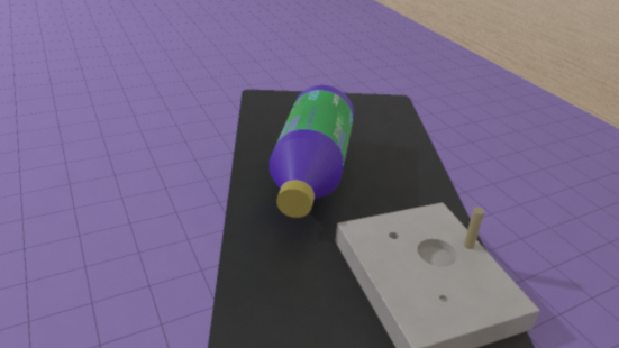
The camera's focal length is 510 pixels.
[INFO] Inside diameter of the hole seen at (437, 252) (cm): 3.3 centimetres
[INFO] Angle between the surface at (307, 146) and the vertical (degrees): 58°
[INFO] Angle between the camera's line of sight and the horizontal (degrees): 34°
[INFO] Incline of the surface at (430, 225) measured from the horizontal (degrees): 0°
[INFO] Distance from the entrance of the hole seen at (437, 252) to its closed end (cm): 0.9 centimetres
